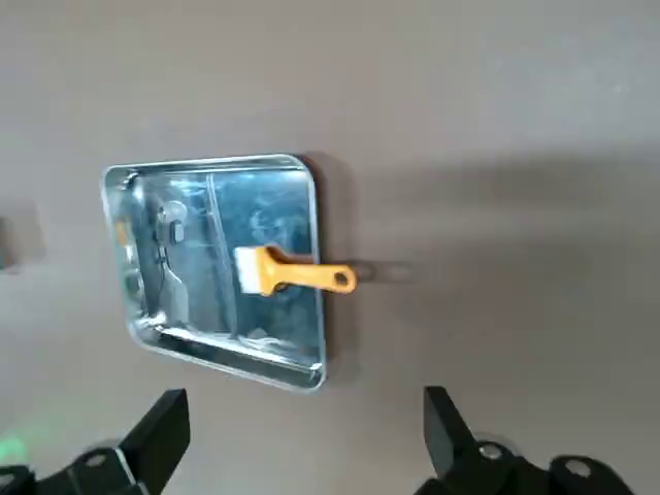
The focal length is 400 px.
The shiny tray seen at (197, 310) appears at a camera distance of 430 millimetres.
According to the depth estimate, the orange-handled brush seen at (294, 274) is 327 millimetres from the camera.
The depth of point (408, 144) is 278 millimetres.
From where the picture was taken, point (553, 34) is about 224 millimetres away.
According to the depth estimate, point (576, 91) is 224 millimetres from the camera.
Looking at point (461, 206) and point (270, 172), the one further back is point (270, 172).
